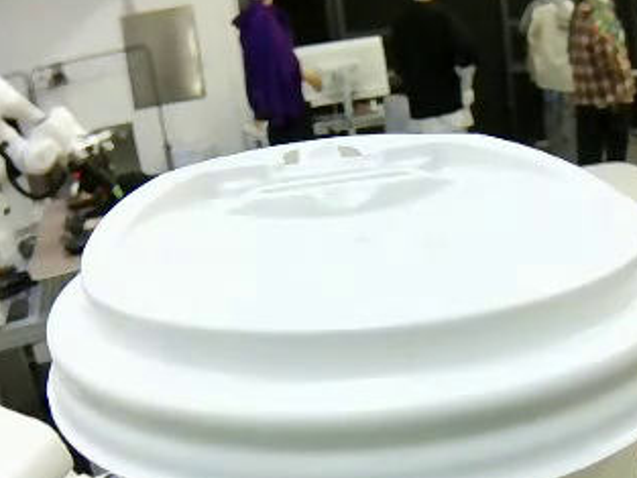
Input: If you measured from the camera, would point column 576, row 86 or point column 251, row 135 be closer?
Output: Point column 576, row 86
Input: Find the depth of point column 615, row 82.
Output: 443 cm
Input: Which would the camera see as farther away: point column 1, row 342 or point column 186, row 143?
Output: Point column 186, row 143
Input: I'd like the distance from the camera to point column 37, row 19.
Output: 595 cm
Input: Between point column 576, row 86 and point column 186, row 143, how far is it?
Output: 344 cm
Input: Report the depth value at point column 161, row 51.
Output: 631 cm
